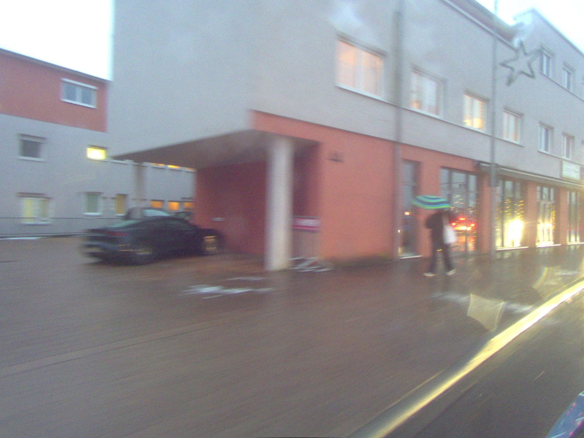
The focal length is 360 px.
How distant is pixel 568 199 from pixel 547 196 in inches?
92.9

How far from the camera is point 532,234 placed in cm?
1590

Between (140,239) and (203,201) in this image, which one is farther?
(203,201)

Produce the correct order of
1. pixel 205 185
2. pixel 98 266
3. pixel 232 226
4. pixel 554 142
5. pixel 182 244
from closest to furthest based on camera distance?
pixel 98 266 → pixel 182 244 → pixel 232 226 → pixel 205 185 → pixel 554 142

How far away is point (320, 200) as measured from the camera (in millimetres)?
8839

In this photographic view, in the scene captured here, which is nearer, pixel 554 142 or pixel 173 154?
pixel 173 154

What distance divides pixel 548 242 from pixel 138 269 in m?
18.3

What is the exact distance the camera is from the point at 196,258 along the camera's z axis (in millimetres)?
10583

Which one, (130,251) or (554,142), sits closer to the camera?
(130,251)

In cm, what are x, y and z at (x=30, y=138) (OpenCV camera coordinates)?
(-1544, -459, 2170)

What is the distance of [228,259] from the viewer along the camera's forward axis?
33.6ft

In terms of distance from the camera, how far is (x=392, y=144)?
10.2 metres

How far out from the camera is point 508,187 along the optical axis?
1482 centimetres

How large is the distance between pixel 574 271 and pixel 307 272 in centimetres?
704

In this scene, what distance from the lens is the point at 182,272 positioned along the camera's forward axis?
791 cm

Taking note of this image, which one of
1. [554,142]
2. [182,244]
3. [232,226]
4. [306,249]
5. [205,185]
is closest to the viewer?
[306,249]

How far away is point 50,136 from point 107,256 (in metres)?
17.4

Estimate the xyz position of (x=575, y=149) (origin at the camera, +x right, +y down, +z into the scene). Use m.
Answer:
(15.32, -3.59, 19.20)

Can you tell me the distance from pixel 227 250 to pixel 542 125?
49.2 ft

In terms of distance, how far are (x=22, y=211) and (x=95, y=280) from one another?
1858 cm

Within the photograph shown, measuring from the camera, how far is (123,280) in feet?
23.8

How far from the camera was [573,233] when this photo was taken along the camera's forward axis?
19.4 meters

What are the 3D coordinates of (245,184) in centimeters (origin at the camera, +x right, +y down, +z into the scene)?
(-161, -116, 1252)
